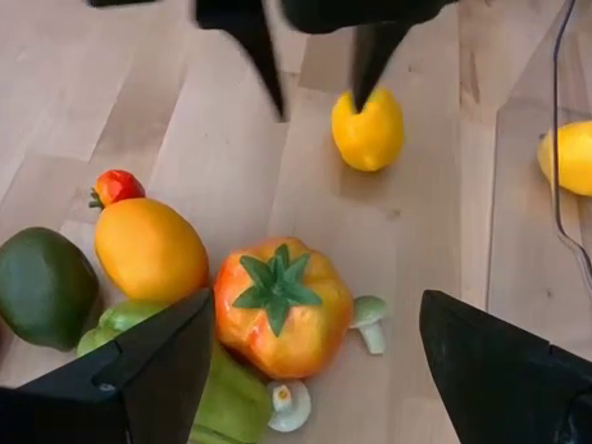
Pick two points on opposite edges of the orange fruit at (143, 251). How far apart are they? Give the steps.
Actual size ≈ 5.5 cm
Edges: (105, 271), (193, 227)
Size in pixels = √((193 - 105)² + (271 - 227)²) = 98 px
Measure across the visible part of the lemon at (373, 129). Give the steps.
Actual size ≈ 5.1 cm
Edges: (331, 132), (402, 127)
Size in pixels = √((402 - 331)² + (132 - 127)²) = 71 px
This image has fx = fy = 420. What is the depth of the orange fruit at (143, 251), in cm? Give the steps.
Depth = focal length × actual size / size in pixels = 420 × 5.5 / 98 = 23.6 cm
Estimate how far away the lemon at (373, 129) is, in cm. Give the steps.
Depth = focal length × actual size / size in pixels = 420 × 5.1 / 71 = 30.2 cm
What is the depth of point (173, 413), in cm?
7.8
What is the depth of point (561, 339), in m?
0.284
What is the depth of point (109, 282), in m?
0.275
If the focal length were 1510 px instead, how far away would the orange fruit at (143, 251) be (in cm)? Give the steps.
Depth = focal length × actual size / size in pixels = 1510 × 5.5 / 98 = 84.7 cm
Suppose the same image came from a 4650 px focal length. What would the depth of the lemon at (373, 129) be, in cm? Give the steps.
Depth = focal length × actual size / size in pixels = 4650 × 5.1 / 71 = 334.0 cm
